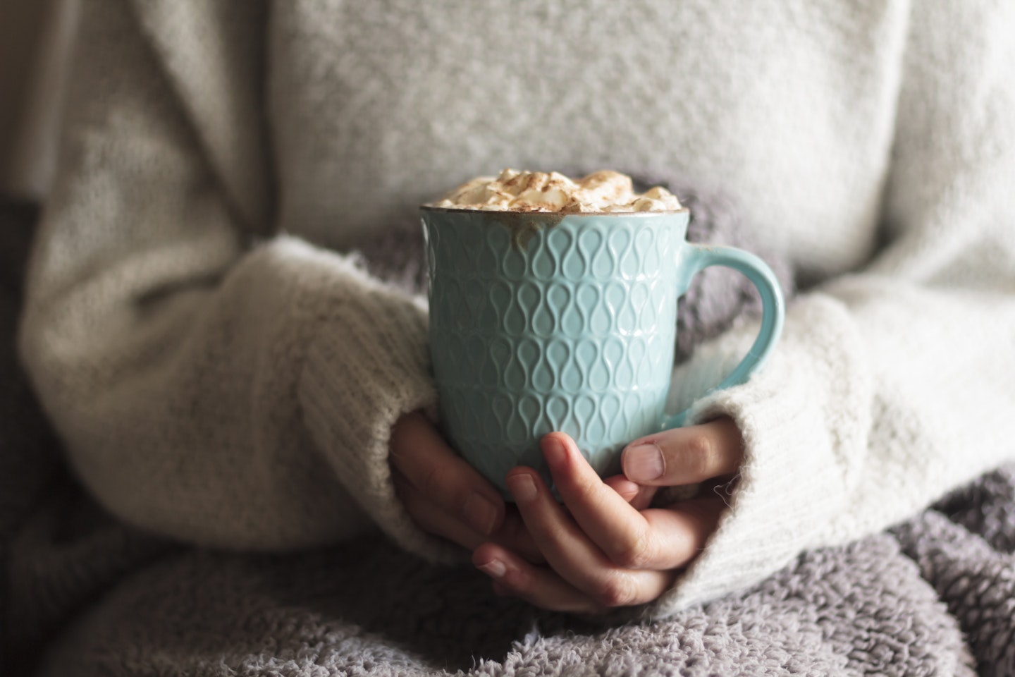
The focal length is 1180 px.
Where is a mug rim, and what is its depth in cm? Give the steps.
Pixel: (545, 214)
Endpoints: (419, 208), (689, 210)
Apparent span = √((689 − 419)² + (210 − 208)²) = 270 px
Physical span ≈ 8.8 cm
Distance from the camera = focal length × physical span / apparent span = 1180 × 8.8 / 270 = 38.5 cm
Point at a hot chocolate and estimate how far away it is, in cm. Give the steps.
Pixel: (557, 194)
Endpoints: (435, 202), (675, 196)
Apparent span = √((675 − 435)² + (202 − 196)²) = 240 px
Physical span ≈ 8.2 cm
Distance from the camera = focal length × physical span / apparent span = 1180 × 8.2 / 240 = 40.3 cm
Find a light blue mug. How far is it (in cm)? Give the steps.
Pixel: (563, 328)
Endpoints: (433, 358), (777, 282)
Apparent span = √((777 − 433)² + (358 − 282)²) = 352 px
Physical span ≈ 12.0 cm
Distance from the camera = focal length × physical span / apparent span = 1180 × 12.0 / 352 = 40.2 cm
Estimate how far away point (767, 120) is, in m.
0.577
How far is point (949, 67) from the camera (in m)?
0.580
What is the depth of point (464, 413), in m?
0.420
